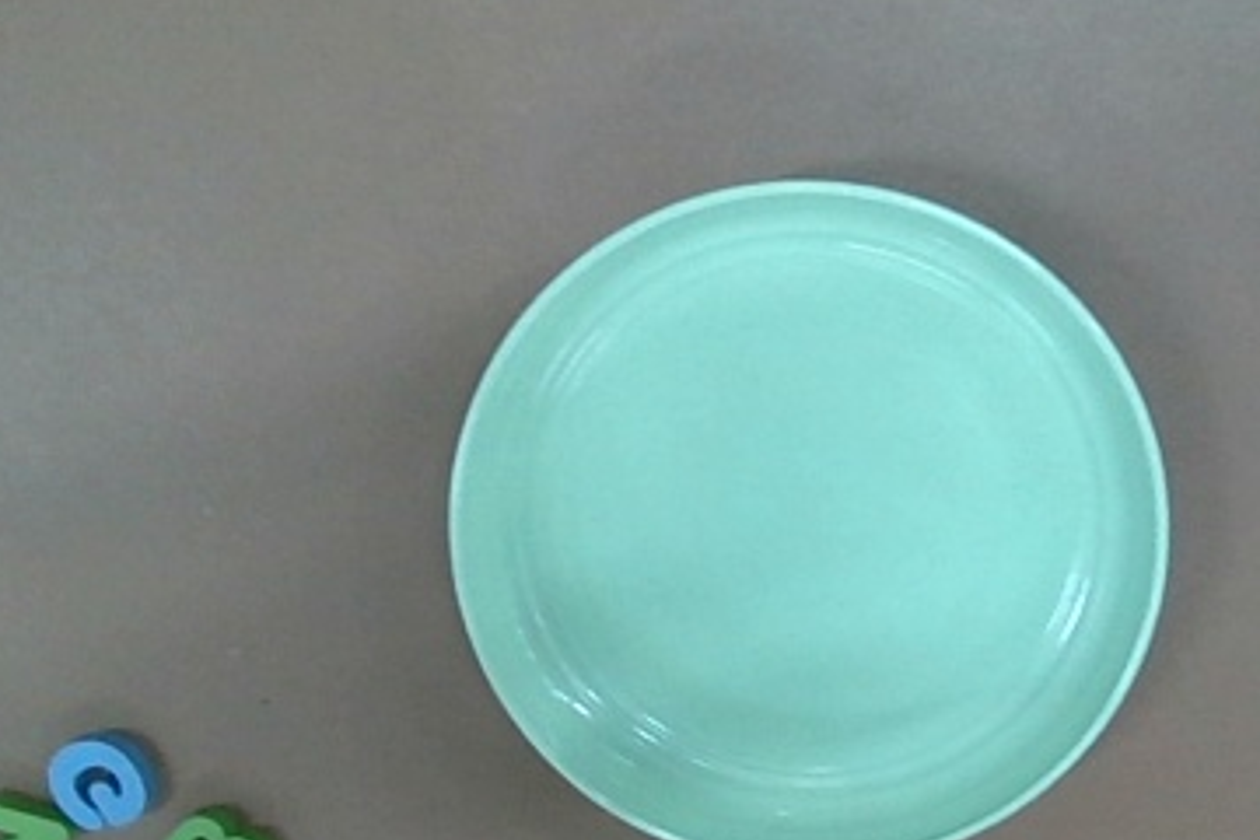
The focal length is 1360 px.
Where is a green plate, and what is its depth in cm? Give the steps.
Pixel: (810, 481)
Endpoints: (453, 526), (1163, 526)
Size in pixels = 1163 − 453 = 710 px
Physical size ≈ 19.5 cm
Distance = focal length × physical size / size in pixels = 1360 × 19.5 / 710 = 37.4 cm
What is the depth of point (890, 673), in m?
0.408
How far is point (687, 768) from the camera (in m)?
0.414
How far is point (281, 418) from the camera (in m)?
0.395
